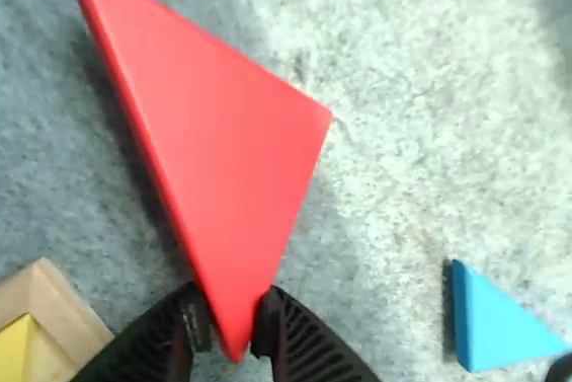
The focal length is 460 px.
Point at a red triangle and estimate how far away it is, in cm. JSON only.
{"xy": [231, 139], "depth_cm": 10.0}
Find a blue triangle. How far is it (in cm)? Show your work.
Position in the image: (498, 334)
Endpoints: (462, 366), (513, 301)
Apparent size = √((513 - 462)² + (366 - 301)²) = 83 px
Physical size ≈ 2.5 cm
Distance = focal length × physical size / apparent size = 460 × 2.5 / 83 = 13.9 cm
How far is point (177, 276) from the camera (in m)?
0.13
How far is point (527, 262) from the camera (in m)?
0.14
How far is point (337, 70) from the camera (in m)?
0.12
